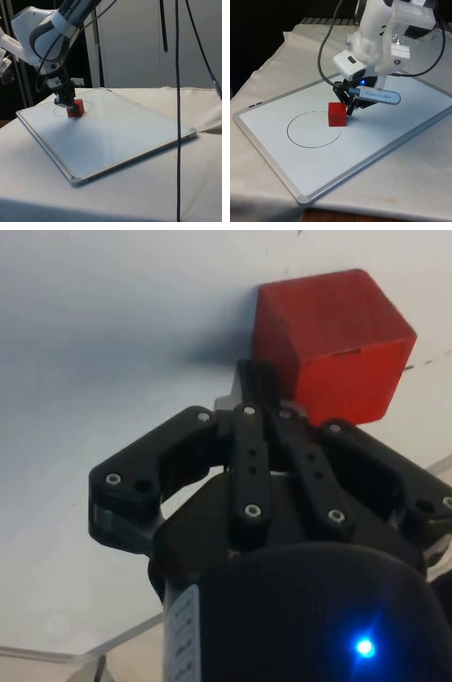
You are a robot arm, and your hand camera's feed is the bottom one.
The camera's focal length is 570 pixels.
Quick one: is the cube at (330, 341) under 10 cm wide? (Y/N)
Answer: Y
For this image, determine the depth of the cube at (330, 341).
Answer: 22.0 cm
